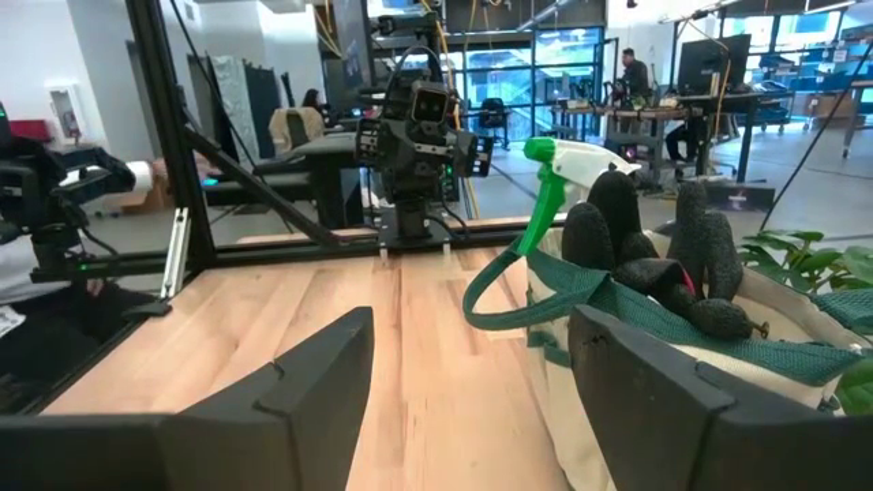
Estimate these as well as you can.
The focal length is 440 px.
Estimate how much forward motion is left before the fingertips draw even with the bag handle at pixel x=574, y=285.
129 mm
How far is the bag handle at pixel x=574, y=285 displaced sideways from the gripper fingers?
68 mm right
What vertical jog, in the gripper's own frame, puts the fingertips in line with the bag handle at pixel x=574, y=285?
51 mm down
